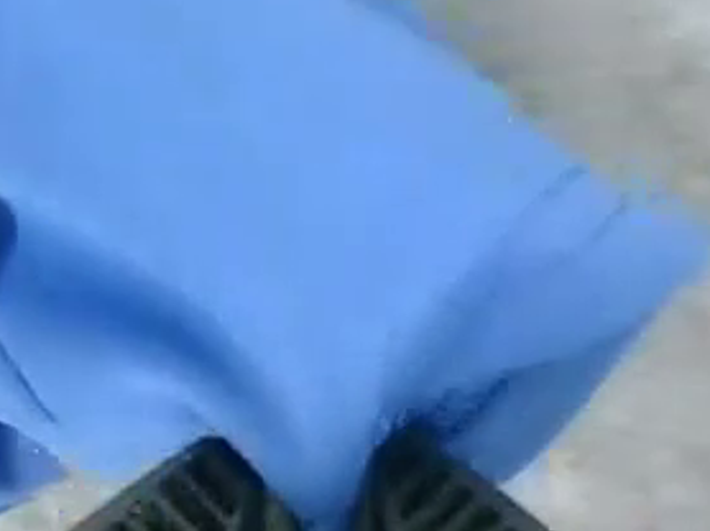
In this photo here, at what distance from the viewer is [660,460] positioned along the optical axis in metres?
0.278

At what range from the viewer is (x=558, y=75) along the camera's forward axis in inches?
10.67

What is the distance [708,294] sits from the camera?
277 mm

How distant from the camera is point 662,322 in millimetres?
276

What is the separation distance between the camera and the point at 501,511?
0.371 feet

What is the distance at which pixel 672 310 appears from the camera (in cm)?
27.6

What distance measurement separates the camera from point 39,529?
0.859 feet

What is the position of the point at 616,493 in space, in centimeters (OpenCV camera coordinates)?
(6.3, 5.5, 27.7)

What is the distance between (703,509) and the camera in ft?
0.916

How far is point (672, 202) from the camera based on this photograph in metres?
0.276
